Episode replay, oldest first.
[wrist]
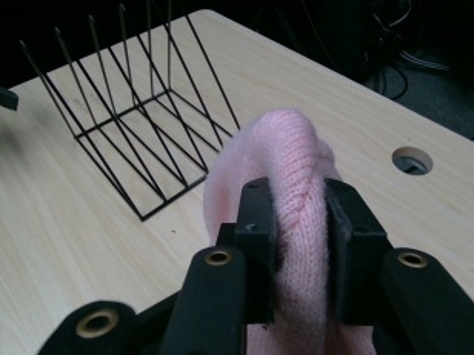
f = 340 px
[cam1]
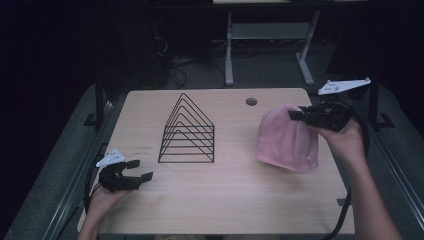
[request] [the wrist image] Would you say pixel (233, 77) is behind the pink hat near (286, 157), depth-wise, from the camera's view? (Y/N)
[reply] Y
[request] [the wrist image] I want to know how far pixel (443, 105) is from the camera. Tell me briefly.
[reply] Roughly 1.495 meters.
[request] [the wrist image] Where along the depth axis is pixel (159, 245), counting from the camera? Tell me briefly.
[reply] 0.364 meters or so.
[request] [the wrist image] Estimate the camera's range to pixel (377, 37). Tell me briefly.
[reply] 1.539 meters from the camera.
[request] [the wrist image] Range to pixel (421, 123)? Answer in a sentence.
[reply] It's roughly 0.444 meters from the lens.
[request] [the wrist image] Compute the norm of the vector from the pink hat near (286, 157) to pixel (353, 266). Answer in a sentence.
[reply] I get 0.036 meters.
